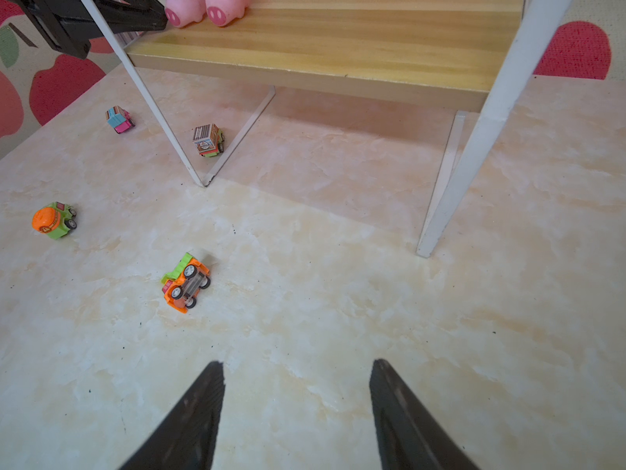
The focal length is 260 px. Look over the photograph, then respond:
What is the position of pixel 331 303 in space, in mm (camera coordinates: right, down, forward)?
(17, 60, 255)

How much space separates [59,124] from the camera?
1.557 ft

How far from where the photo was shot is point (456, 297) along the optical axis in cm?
24.6

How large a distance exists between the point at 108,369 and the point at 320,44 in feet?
1.06

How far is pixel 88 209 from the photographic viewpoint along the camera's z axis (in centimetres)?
35.3

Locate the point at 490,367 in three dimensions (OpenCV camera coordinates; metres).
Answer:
(0.137, 0.096, 0.218)

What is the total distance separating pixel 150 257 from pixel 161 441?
0.29 metres

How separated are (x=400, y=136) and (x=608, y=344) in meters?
0.26

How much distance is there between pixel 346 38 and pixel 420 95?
7.0cm

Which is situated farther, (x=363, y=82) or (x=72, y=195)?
(x=72, y=195)

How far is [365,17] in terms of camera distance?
183 mm

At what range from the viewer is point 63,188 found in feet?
1.25

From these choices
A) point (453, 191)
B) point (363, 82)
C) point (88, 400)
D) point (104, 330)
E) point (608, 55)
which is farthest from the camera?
point (608, 55)

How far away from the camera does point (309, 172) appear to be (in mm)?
337

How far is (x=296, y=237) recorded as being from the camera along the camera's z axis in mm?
293

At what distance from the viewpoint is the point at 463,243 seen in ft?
0.88

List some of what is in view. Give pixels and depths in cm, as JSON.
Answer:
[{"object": "orange-green truck", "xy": [185, 287], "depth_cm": 25.4}, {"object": "box truck", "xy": [207, 140], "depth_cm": 34.3}]
